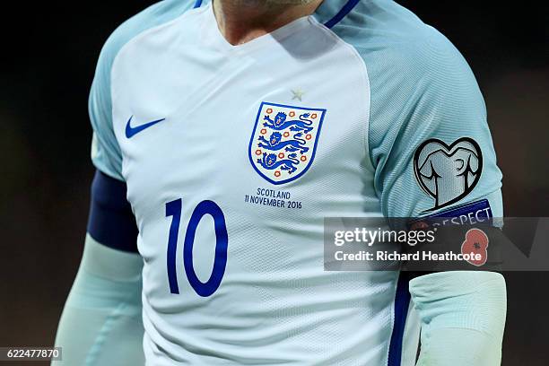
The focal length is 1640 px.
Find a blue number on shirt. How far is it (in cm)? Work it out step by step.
Location: (189, 243)
Edges: (198, 204), (198, 294)
Apparent size = 294 - 204 = 90 px
Physical size ≈ 10.2 cm
Depth = focal length × physical size / apparent size = 1640 × 10.2 / 90 = 185.9 cm
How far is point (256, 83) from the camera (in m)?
1.835
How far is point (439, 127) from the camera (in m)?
1.725
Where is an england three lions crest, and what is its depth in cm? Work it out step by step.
Location: (284, 141)
Edges: (266, 179), (300, 107)
Apparent size = √((300 - 266)² + (179 - 107)²) = 80 px
Physical size ≈ 8.8 cm
Depth = focal length × physical size / apparent size = 1640 × 8.8 / 80 = 180.4 cm
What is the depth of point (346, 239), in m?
1.805
